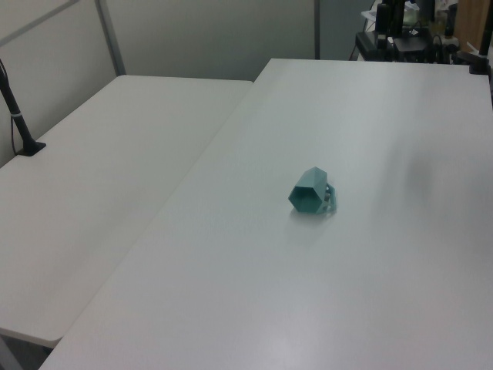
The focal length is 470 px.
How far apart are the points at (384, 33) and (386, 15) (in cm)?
4.5
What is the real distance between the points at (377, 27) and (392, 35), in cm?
12.5
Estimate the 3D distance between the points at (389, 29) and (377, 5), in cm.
13.7
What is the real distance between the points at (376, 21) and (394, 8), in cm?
5.8
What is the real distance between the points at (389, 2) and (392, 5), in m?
0.022
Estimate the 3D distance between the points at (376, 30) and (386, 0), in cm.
6.7
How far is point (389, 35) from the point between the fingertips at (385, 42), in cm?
4.4
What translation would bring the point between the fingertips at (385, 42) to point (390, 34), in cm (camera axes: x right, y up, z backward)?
2.0, 2.7, -2.8
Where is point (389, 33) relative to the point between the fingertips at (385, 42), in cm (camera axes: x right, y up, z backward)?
1.8, 2.9, -2.8
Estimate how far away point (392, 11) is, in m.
1.056
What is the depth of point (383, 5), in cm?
102.2
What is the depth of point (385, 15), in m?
1.027
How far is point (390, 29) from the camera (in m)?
1.148
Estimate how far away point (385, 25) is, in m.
1.037
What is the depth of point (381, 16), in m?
1.032
